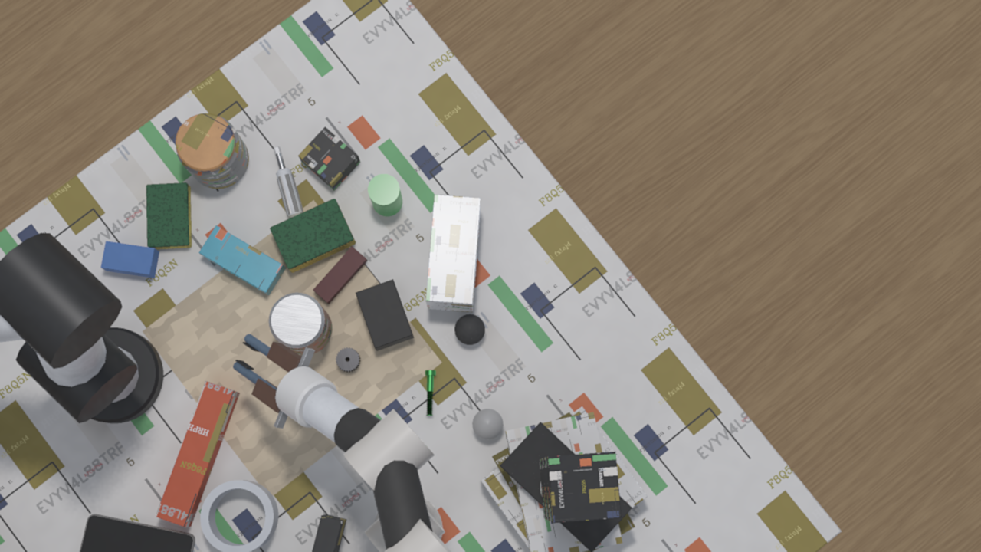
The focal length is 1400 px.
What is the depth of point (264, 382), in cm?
175.5
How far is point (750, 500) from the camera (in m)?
1.93
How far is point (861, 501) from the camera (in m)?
2.83
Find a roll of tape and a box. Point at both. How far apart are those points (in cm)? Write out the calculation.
Roll of tape: pixel (212, 506), depth ≈ 188.1 cm
Box: pixel (242, 260), depth ≈ 193.3 cm
Gap in the image plane ≈ 33.3 cm
Depth gap = 193.3 - 188.1 = 5.2 cm
Straight-line distance = sqrt(gap in the image plane^2 + depth gap^2) = sqrt(33.3^2 + 5.2^2) = 33.7 cm
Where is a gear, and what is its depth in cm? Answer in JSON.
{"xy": [343, 358], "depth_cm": 192.7}
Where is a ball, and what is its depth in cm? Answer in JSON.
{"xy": [470, 329], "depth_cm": 191.3}
